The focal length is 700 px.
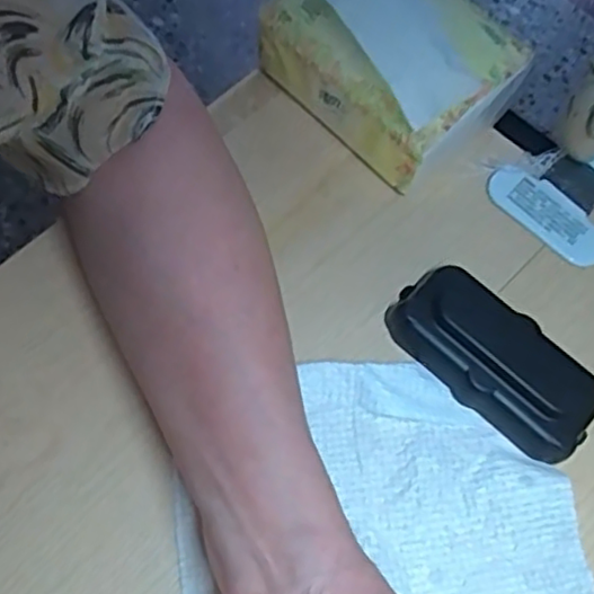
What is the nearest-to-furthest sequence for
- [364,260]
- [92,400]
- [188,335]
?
[188,335] → [92,400] → [364,260]

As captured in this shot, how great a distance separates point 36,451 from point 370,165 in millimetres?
237

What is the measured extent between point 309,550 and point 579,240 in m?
0.24

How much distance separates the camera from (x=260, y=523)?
27.1 cm

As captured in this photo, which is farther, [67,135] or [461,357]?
[461,357]

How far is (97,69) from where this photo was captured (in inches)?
11.61

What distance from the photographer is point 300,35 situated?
1.248 feet

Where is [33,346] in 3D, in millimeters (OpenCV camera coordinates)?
(-136, 25, 355)

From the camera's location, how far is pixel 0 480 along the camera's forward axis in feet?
1.06

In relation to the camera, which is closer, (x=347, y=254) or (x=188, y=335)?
(x=188, y=335)

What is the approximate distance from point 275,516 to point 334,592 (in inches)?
1.45

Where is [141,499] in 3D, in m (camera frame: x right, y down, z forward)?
(-0.073, 0.096, 0.325)

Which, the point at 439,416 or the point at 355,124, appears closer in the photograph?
the point at 439,416

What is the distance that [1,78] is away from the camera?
10.57 inches

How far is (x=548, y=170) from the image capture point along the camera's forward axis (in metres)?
0.41

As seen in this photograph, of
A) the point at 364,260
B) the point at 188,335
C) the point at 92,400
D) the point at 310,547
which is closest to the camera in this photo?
the point at 310,547

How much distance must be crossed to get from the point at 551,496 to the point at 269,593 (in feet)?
0.51

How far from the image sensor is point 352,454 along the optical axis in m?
0.34

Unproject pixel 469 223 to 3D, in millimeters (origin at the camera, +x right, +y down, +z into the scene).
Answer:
(97, -41, 408)

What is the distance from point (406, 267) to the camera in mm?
388

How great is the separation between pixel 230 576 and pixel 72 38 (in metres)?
0.22

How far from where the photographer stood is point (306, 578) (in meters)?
0.26

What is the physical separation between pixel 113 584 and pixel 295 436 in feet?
0.37
